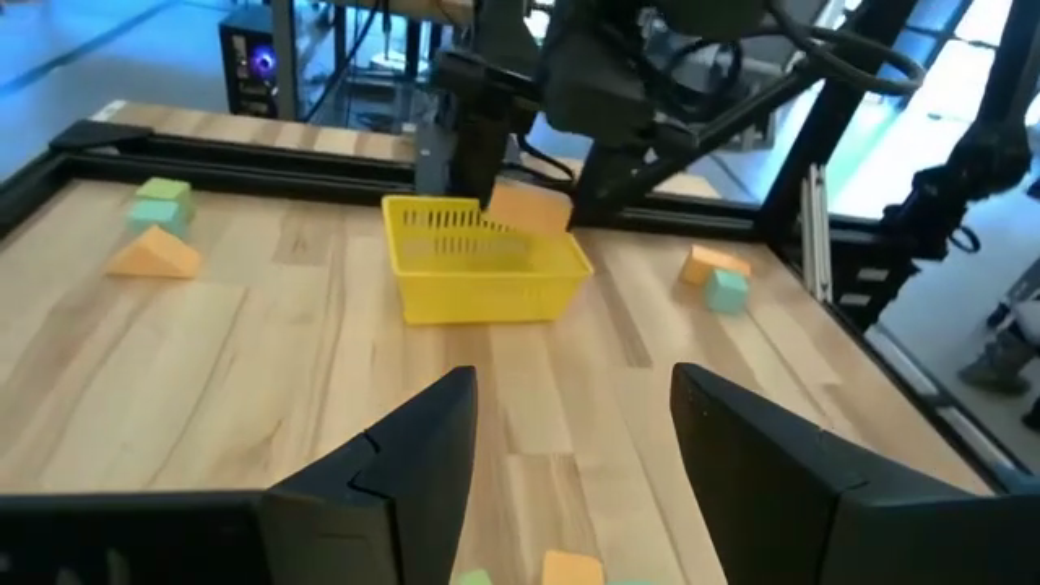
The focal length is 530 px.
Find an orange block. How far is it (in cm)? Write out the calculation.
Location: (156, 257)
Edges: (154, 226), (154, 277)
Size in pixels = 277 - 226 = 51 px
True size ≈ 3.7 cm
Depth = focal length · true size / size in pixels = 530 · 3.7 / 51 = 38.5 cm
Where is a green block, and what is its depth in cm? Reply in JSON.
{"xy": [153, 212], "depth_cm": 40.1}
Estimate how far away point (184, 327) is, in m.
0.355
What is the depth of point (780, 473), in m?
0.067
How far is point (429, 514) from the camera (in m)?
0.073
